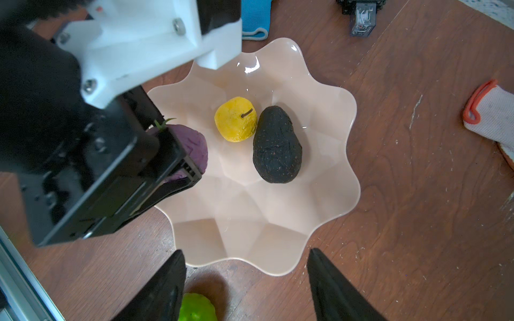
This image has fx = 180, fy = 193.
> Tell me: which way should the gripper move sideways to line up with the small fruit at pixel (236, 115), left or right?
left
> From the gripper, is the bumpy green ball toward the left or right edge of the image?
left
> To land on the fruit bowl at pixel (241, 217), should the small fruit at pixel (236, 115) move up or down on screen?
down
